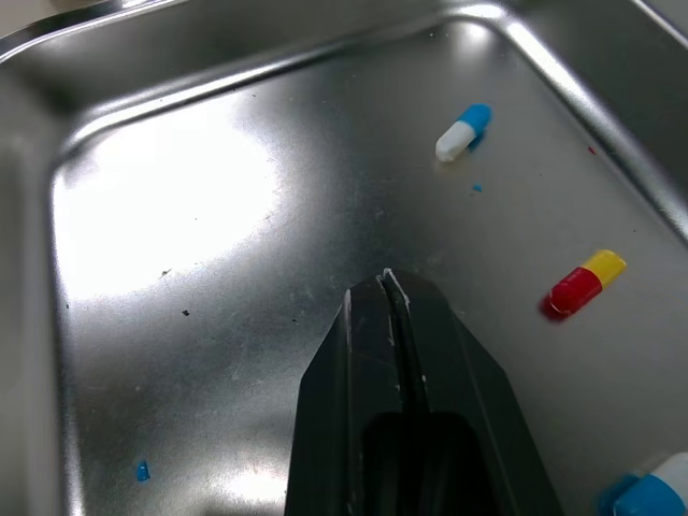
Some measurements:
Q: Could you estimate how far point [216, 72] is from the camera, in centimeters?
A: About 14.1 cm
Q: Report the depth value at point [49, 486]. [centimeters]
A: About 8.5 cm
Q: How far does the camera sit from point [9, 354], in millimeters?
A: About 95 mm
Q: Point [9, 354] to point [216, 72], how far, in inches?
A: About 4.0 in
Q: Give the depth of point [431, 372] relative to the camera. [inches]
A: About 2.5 in
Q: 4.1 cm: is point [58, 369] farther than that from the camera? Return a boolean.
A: True
